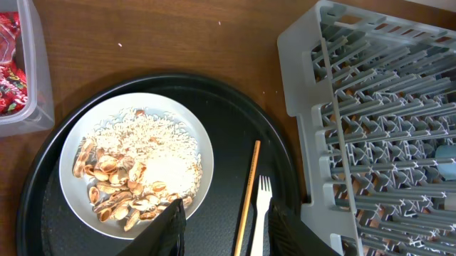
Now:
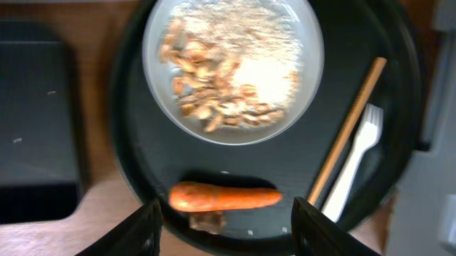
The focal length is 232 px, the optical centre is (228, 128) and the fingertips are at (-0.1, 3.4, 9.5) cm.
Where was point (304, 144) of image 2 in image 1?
[216, 219]
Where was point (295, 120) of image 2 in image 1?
[201, 201]
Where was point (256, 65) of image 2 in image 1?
[161, 164]
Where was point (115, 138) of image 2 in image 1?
out of view
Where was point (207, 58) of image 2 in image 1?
[118, 167]
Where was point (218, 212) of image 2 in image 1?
out of view
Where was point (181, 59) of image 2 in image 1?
[94, 171]
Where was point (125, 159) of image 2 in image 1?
out of view
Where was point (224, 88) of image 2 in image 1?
[136, 188]
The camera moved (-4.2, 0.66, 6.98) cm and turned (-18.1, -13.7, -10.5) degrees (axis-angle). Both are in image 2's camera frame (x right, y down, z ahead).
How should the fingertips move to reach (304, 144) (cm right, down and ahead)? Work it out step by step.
Match in image 1: (216, 219)
Lens distortion: small
Without the rotation = (216, 219) rotated by (18.1, 13.7, 10.5) degrees = (262, 144)
Parallax in x = 262 - 304 = -42 px
Pixels from centre = 262 - 228 = 34 px
Depth = (focal length * move right - pixels from centre * move ahead) / parallax = (232 * (-4.2) - 34 * 6.98) / (-42) = (-974.4 - 237.32) / (-42) = -1211.72 / (-42) = 28.9 cm
Right of the camera = (x - centre x) * depth / focal length = (304 - 228) * 28.9 / 232 = 9.5 cm
Down from the camera = (y - centre y) * depth / focal length = (144 - 128) * 28.9 / 232 = 2.0 cm
From the fingertips = (right, down, depth) - fingertips = (9.5, 2.0, 28.9) - (-0.1, 3.4, 9.5) = (9.6, -1.4, 19.4) cm
If I closed now, would that point be between the fingertips? no
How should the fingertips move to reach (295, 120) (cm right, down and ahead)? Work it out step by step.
Match in image 1: (201, 201)
Lens distortion: small
Without the rotation = (201, 201) rotated by (18.1, 13.7, 10.5) degrees = (251, 125)
Parallax in x = 251 - 295 = -44 px
Pixels from centre = 251 - 228 = 23 px
Depth = (focal length * move right - pixels from centre * move ahead) / parallax = (232 * (-4.2) - 23 * 6.98) / (-44) = (-974.4 - 160.54) / (-44) = -1134.94 / (-44) = 25.8 cm
Right of the camera = (x - centre x) * depth / focal length = (295 - 228) * 25.8 / 232 = 7.5 cm
Down from the camera = (y - centre y) * depth / focal length = (120 - 128) * 25.8 / 232 = -0.9 cm
From the fingertips = (right, down, depth) - fingertips = (7.5, -0.9, 25.8) - (-0.1, 3.4, 9.5) = (7.6, -4.3, 16.3) cm
If I closed now, would that point be between the fingertips? no
